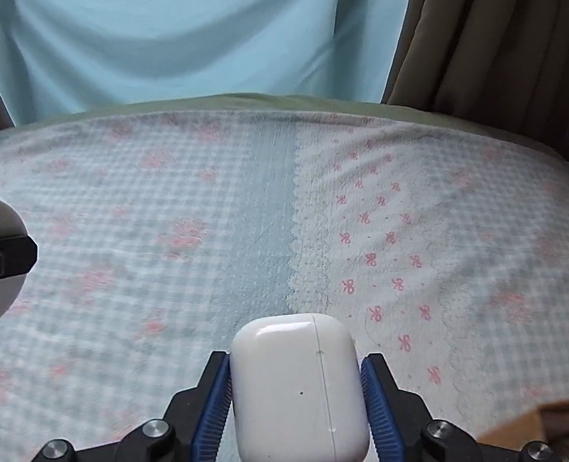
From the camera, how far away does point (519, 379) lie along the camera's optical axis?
0.790 feet

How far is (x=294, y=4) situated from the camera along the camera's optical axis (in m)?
0.673

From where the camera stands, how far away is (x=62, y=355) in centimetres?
25.6

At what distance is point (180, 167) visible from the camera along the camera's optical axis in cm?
44.3

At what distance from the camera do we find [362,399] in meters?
0.099

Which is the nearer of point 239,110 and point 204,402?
point 204,402

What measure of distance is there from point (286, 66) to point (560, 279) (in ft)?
2.384

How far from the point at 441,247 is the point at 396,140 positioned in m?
0.206

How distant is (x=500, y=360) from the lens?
0.838 ft

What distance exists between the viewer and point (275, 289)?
1.034 ft

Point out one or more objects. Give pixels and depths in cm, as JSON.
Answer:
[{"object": "glossy white earbud case", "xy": [300, 406], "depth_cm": 9.3}]

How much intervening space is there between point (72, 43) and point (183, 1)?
0.327 meters

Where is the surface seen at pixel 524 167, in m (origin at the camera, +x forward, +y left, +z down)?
(0.475, -0.397, -0.119)

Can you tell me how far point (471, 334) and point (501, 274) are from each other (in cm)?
9.5

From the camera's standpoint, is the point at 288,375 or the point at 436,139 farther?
the point at 436,139

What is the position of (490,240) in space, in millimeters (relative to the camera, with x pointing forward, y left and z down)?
(360, -243, 5)

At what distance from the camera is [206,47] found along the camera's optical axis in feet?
2.450

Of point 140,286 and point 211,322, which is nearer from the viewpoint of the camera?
point 211,322
